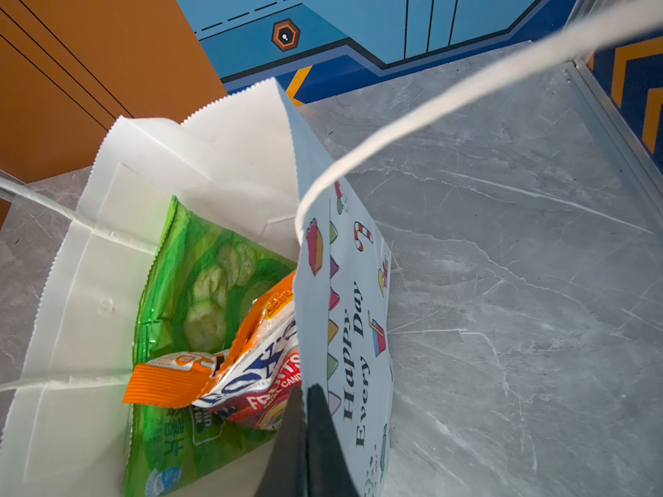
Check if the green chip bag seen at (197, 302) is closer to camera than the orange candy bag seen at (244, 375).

no

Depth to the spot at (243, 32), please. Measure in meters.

~0.418 meters

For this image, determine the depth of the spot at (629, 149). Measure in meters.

~0.405 meters

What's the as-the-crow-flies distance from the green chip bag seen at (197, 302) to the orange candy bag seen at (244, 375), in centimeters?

~6.9 centimeters

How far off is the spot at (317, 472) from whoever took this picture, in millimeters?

~64 millimeters

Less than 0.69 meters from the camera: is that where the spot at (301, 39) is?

yes

